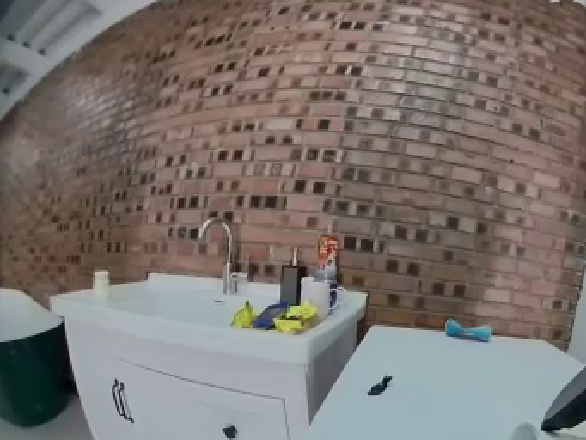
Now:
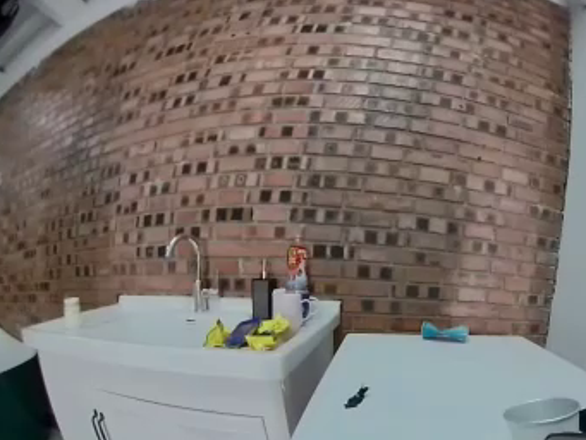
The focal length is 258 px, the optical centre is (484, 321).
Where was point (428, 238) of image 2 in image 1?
[457, 236]
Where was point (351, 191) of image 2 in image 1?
[384, 186]
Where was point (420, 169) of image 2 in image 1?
[452, 168]
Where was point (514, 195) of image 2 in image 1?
[545, 198]
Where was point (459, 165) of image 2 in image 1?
[491, 166]
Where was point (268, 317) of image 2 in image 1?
[296, 303]
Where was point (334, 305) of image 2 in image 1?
[361, 296]
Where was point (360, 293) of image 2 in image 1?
[386, 286]
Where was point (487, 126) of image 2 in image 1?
[520, 129]
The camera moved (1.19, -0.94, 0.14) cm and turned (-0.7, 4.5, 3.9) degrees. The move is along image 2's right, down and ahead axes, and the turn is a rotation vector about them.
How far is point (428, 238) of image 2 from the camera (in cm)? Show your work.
Match in image 1: (457, 236)
Lens distortion: small
With the camera's turn undone = (457, 236) rotated by (0.7, -4.5, -3.9) degrees = (430, 234)
Parallax in y = 234 - 238 = -4 px, too small to triangulate
Estimated depth ≈ 88.4 cm
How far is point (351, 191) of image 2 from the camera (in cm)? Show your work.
Match in image 1: (384, 186)
Lens distortion: too large to triangulate
Estimated depth ≈ 77.0 cm
